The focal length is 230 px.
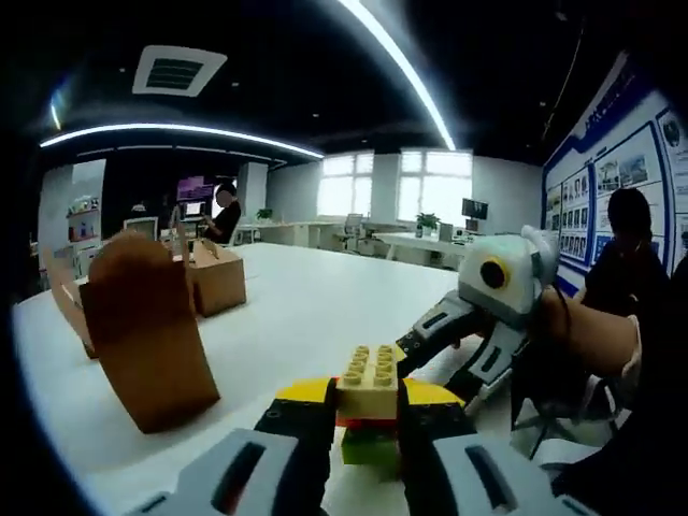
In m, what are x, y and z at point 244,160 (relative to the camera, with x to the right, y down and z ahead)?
(-3.169, -3.165, 4.990)

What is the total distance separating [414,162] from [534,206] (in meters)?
2.671

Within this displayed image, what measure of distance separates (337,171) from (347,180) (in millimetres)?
404

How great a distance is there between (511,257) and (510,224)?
15.162ft

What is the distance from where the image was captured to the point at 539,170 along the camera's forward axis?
3104 mm

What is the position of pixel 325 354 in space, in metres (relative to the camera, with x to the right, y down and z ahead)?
(-0.043, 0.093, 0.261)

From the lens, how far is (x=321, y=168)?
17.026 feet

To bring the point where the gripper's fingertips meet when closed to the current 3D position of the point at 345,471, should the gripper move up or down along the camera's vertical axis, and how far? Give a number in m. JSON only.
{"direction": "down", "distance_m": 0.084}

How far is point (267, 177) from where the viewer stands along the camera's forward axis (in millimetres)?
5932

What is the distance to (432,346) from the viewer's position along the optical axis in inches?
7.10

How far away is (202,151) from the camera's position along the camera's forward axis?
362.2 cm

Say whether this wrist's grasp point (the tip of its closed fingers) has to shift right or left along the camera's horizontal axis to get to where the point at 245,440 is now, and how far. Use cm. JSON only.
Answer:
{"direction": "left", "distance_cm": 3.3}

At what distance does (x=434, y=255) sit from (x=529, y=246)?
11.060 ft

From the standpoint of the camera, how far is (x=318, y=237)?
489.3cm

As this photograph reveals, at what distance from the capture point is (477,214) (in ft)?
12.820

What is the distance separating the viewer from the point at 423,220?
294.2cm

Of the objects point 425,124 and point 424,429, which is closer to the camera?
point 424,429

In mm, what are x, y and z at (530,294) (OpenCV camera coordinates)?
(133, 13, 142)

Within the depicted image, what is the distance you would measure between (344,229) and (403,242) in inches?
111.03

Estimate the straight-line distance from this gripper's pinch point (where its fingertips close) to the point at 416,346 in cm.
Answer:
7.2

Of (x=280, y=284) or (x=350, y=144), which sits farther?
(x=350, y=144)

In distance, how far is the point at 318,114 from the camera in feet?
9.572

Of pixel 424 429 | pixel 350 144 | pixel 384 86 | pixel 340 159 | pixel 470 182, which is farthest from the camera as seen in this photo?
pixel 340 159

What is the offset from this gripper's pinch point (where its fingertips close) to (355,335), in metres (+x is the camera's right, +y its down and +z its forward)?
(-0.005, 0.031, 0.184)

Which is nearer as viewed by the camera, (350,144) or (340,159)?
(350,144)

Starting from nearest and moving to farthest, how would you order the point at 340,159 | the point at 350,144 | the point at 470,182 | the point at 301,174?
the point at 470,182
the point at 350,144
the point at 340,159
the point at 301,174

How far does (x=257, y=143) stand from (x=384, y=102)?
3094 millimetres
